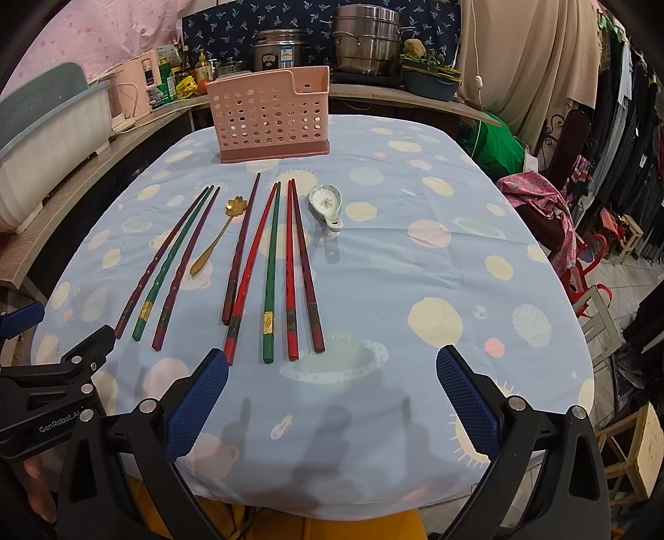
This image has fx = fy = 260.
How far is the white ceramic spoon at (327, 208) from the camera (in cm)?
28.5
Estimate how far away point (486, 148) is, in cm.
82.5
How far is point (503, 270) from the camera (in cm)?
22.8
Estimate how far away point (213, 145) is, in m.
0.439
